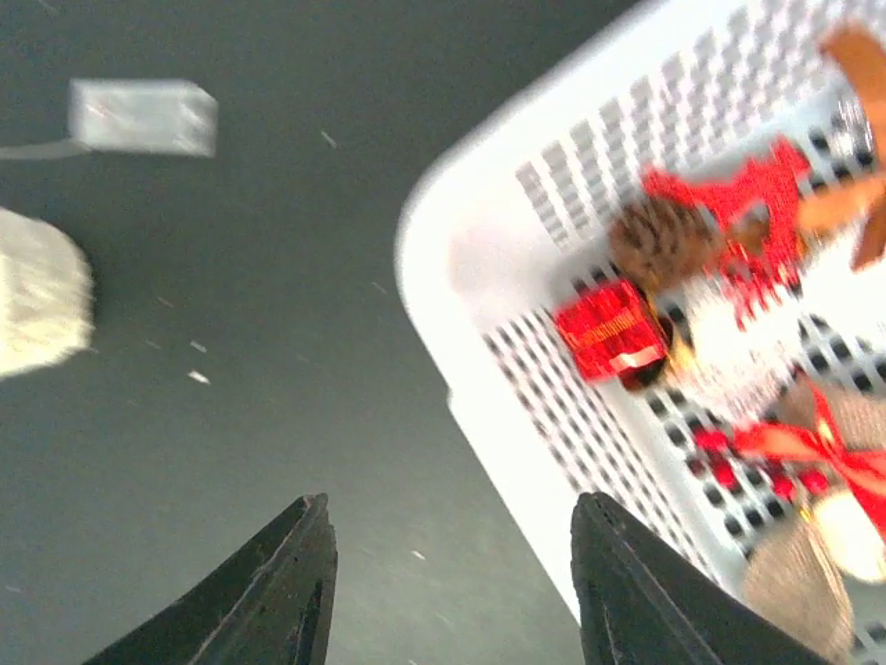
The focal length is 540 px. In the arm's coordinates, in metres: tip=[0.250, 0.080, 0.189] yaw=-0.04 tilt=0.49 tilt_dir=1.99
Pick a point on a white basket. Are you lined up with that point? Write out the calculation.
White basket: pixel (687, 86)
Spot straight below the gripper: (505, 439)
Gap right in the image ~ 0.056 m
Gap up in the image ~ 0.109 m
Image right, in the arm's axes = (cos(yaw), sin(yaw)) = (cos(-0.04), sin(-0.04)) = (0.999, -0.040)
Image up, in the arm's axes = (-sin(yaw), cos(yaw)) = (0.040, 0.999)
Move = gap right * image right + gap up * image up = 0.056 * (0.999, -0.040) + 0.109 * (0.040, 0.999) = (0.060, 0.107) m
New position = tip + move = (0.250, 0.080) + (0.060, 0.107) = (0.310, 0.187) m
Distance to move = sqrt(0.060**2 + 0.107**2) = 0.123 m
Lined up (within 0.02 m)? 0.123 >= 0.02, so no
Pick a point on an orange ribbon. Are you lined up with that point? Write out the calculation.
Orange ribbon: pixel (777, 442)
Spot straight below the gripper: (505, 439)
Gap right in the image ~ 0.099 m
Gap up in the image ~ -0.013 m
Image right, in the arm's axes = (cos(yaw), sin(yaw)) = (cos(-0.04), sin(-0.04)) = (0.999, -0.040)
Image up, in the arm's axes = (-sin(yaw), cos(yaw)) = (0.040, 0.999)
Move = gap right * image right + gap up * image up = 0.099 * (0.999, -0.040) + (-0.013) * (0.040, 0.999) = (0.098, -0.017) m
New position = tip + move = (0.250, 0.080) + (0.098, -0.017) = (0.348, 0.063) m
Distance to move = sqrt(0.098**2 + (-0.017)**2) = 0.099 m
Lined up (within 0.02 m)? 0.099 >= 0.02, so no
